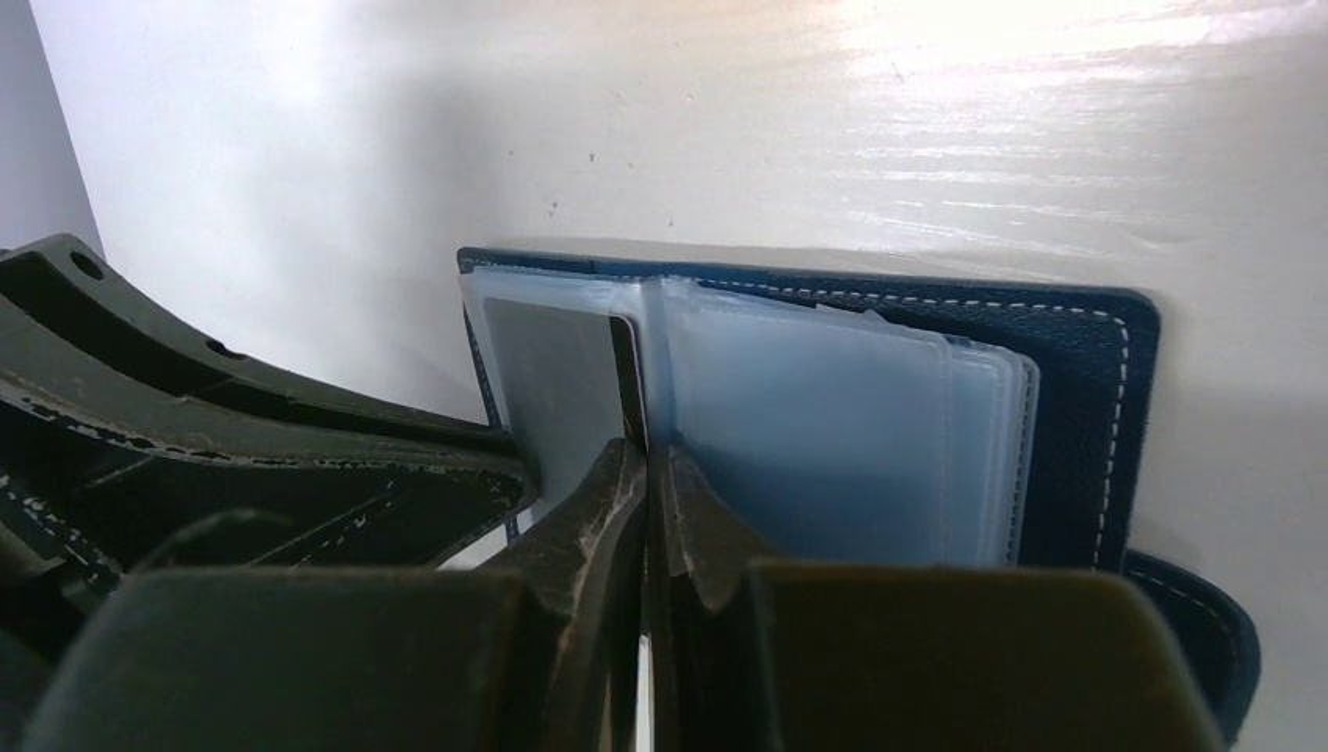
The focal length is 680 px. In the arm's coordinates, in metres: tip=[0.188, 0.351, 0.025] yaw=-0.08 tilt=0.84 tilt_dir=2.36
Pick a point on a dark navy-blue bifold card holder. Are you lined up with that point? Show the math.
Dark navy-blue bifold card holder: pixel (1086, 329)
Where the gripper would land, going straight down: (651, 454)
Error right in the picture ≈ 0.074 m
Error up in the picture ≈ 0.042 m
Picture right, in the arm's axes = (cos(yaw), sin(yaw)) = (cos(-0.08), sin(-0.08)) = (0.997, -0.080)
Picture up, in the arm's axes = (-sin(yaw), cos(yaw)) = (0.080, 0.997)
Move = error right * picture right + error up * picture up = 0.074 * (0.997, -0.080) + 0.042 * (0.080, 0.997) = (0.077, 0.036) m
Goal = tip + move = (0.188, 0.351) + (0.077, 0.036) = (0.265, 0.387) m
Length of the move = sqrt(0.077^2 + 0.036^2) = 0.085 m
Lined up (within 0.02 m)? 0.085 >= 0.02, so no
